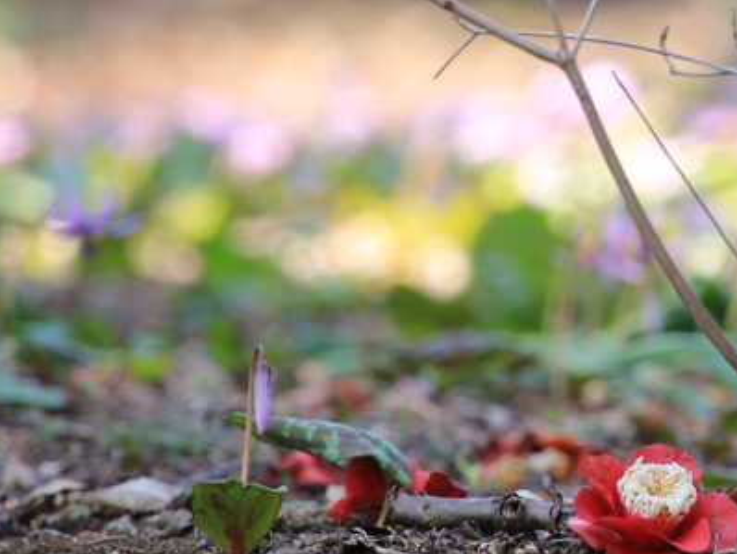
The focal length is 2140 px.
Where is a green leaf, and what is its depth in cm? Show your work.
Position in the image: (334, 443)
Opposite edges: (226, 414), (410, 465)
Apparent size = sqrt((410 - 226)^2 + (465 - 414)^2) = 191 px
True size ≈ 8.3 cm
Depth = focal length * true size / apparent size = 2140 * 8.3 / 191 = 93.0 cm
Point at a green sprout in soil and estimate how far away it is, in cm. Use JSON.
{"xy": [243, 495], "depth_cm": 90.7}
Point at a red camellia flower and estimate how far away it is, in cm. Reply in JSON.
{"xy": [652, 508], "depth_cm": 92.2}
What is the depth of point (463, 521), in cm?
99.3
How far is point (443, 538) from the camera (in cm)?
98.5
